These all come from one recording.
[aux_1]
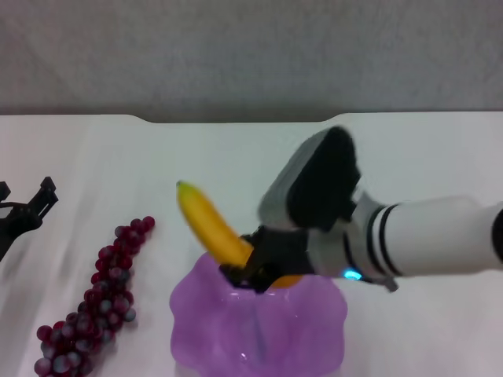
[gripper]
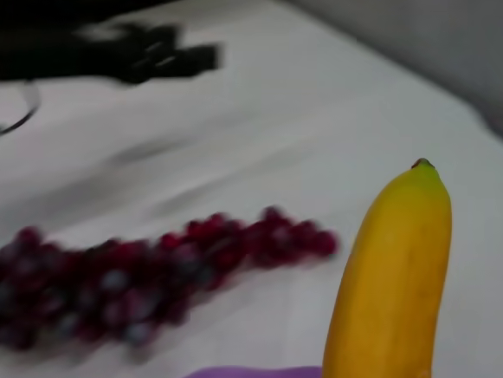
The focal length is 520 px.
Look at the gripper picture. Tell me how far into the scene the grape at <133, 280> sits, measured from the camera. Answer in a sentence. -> The distance from the camera to the grape at <133, 280> comes out to 31.6cm.
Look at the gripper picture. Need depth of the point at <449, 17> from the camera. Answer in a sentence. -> The z-distance from the camera to the point at <449, 17> is 60.6cm.
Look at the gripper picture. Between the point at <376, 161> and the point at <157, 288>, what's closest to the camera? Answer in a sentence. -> Of the point at <376, 161> and the point at <157, 288>, the shallower in depth is the point at <157, 288>.
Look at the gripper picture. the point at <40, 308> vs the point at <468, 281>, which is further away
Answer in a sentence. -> Of the point at <40, 308> and the point at <468, 281>, the more distant from the viewpoint is the point at <468, 281>.
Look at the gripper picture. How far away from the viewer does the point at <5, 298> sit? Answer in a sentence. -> Measured from the camera, the point at <5, 298> is 28.4cm away.
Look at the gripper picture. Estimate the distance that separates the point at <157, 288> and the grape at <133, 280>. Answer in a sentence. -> The point at <157, 288> and the grape at <133, 280> are 1.5cm apart.
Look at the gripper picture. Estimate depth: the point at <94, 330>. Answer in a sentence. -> From the lens, the point at <94, 330> is about 31.9cm away.
